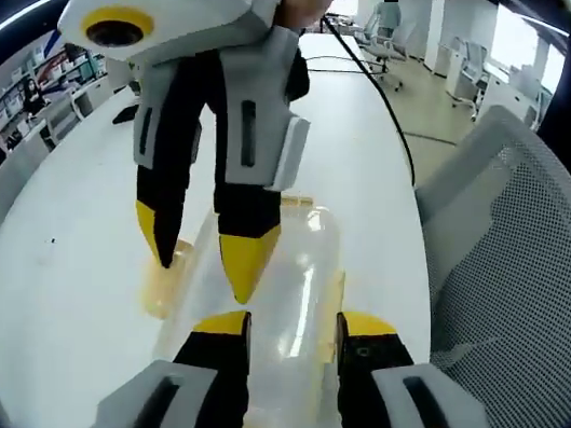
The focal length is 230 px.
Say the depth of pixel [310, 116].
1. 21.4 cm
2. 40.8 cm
2
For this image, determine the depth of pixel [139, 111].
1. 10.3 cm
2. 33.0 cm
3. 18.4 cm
1
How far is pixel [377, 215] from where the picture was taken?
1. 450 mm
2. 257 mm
2
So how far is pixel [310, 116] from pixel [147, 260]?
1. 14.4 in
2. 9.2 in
1
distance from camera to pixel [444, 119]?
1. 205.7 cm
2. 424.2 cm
1
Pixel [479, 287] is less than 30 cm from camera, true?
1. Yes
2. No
1
